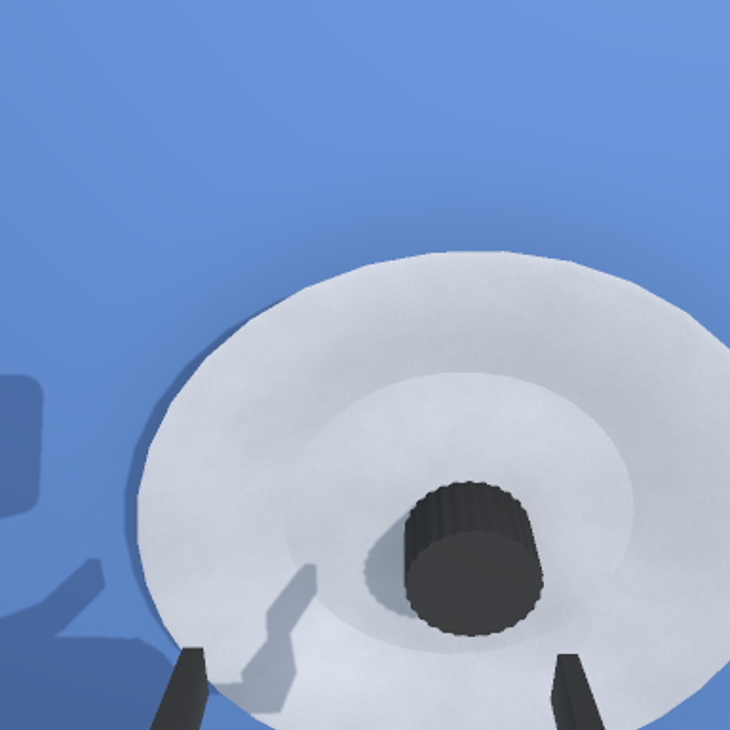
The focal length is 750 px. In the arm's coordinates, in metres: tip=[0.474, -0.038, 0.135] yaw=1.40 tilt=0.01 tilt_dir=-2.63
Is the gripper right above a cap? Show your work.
Cap: pixel (470, 559)
Where the gripper would land: (387, 395)
Offset right in the image ≈ 0.028 m
Offset up in the image ≈ -0.046 m
Image right, in the arm's axes = (cos(yaw), sin(yaw)) = (cos(1.40), sin(1.40)) = (0.170, 0.985)
Image up, in the arm's axes = (-sin(yaw), cos(yaw)) = (-0.985, 0.170)
Move = offset right · image right + offset up · image up = 0.028 · (0.170, 0.985) + (-0.046) · (-0.985, 0.170) = (0.050, 0.020) m
Target = tip + move = (0.474, -0.038) + (0.050, 0.020) = (0.524, -0.018) m
Distance to move = √(0.050² + 0.020²) = 0.054 m
Lined up (within 0.02 m)? 0.054 ≥ 0.02, so no
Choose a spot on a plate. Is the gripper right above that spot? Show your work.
Plate: pixel (419, 411)
Where the gripper would land: (387, 395)
Offset right in the image ≈ 0.011 m
Offset up in the image ≈ -0.005 m
Image right, in the arm's axes = (cos(yaw), sin(yaw)) = (cos(1.40), sin(1.40)) = (0.170, 0.985)
Image up, in the arm's axes = (-sin(yaw), cos(yaw)) = (-0.985, 0.170)
Move = offset right · image right + offset up · image up = 0.011 · (0.170, 0.985) + (-0.005) · (-0.985, 0.170) = (0.007, 0.010) m
Target = tip + move = (0.474, -0.038) + (0.007, 0.010) = (0.481, -0.028) m
Distance to move = √(0.007² + 0.010²) = 0.012 m
Lined up (within 0.02 m)? 0.012 < 0.02, so yes
